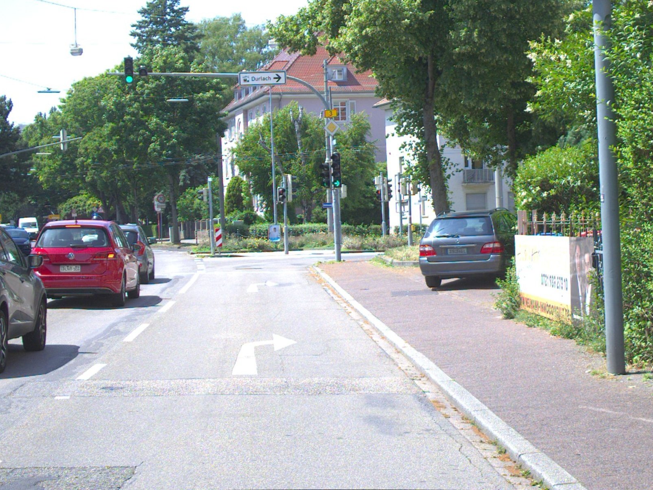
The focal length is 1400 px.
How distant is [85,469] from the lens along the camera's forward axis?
346 inches

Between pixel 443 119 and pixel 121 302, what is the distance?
46.5 ft

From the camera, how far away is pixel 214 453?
30.4 ft

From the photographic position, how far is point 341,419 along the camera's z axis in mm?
10789

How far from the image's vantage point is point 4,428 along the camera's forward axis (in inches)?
412

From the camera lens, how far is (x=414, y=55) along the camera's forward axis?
1384 inches

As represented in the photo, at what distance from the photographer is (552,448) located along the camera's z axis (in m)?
9.10

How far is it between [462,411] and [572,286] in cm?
527

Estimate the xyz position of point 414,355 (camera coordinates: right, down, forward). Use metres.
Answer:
(1.00, 1.25, 15.96)

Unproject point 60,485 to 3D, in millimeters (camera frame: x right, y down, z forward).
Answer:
(-1570, 1408, 8272)

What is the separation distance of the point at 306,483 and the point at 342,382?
16.8 feet

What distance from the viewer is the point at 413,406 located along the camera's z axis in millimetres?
11687

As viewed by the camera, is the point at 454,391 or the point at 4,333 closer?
the point at 454,391

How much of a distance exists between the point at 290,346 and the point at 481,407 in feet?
20.6

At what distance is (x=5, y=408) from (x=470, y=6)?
26.8m

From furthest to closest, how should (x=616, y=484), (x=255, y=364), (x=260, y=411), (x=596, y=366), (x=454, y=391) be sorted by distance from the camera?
(x=255, y=364)
(x=596, y=366)
(x=454, y=391)
(x=260, y=411)
(x=616, y=484)

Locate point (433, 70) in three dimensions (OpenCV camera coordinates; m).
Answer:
(2.95, -4.79, 38.53)

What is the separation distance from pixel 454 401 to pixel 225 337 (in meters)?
7.08

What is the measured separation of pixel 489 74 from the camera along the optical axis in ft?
119

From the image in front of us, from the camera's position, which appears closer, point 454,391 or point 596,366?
point 454,391

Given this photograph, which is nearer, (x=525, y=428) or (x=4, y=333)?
(x=525, y=428)

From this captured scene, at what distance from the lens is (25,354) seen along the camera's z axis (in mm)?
16857

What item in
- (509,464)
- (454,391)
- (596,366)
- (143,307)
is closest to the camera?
(509,464)
